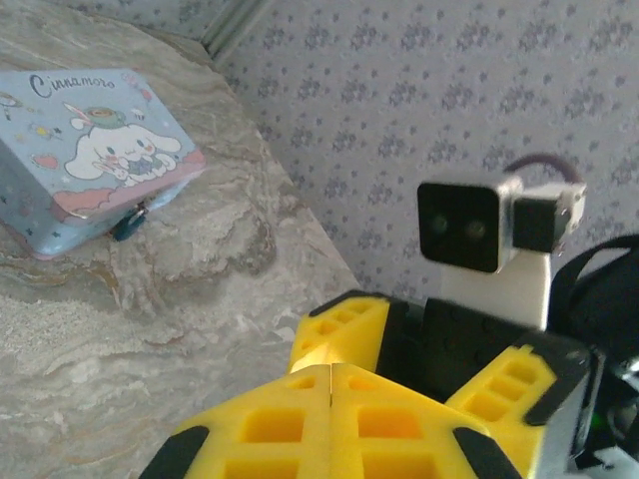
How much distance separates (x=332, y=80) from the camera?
689mm

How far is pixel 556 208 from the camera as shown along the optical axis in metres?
0.16

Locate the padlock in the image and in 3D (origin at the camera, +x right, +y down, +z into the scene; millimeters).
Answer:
(128, 225), at (-187, -14, 371)

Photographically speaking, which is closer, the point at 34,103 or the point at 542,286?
the point at 542,286

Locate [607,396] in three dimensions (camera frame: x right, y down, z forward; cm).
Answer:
(16.3, 9.0, 22.3)

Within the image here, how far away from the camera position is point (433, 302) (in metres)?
0.19

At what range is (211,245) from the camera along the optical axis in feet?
1.55

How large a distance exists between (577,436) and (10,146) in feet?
1.21

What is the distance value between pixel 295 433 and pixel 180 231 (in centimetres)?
41.2

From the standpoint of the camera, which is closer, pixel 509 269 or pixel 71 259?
pixel 509 269

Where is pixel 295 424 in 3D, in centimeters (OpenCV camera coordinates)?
(-0.5, 3.3, 7.0)

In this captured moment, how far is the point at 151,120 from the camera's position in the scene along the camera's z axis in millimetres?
391

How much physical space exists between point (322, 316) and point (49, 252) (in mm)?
264

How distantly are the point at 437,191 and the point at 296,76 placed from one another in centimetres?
61.4

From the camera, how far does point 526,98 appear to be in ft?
1.88

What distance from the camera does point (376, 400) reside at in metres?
0.07

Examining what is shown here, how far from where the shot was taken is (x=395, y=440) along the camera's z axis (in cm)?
5.9

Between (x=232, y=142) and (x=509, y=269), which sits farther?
(x=232, y=142)

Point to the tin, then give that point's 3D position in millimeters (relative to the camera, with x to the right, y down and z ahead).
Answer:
(95,150), at (-190, -75, 322)
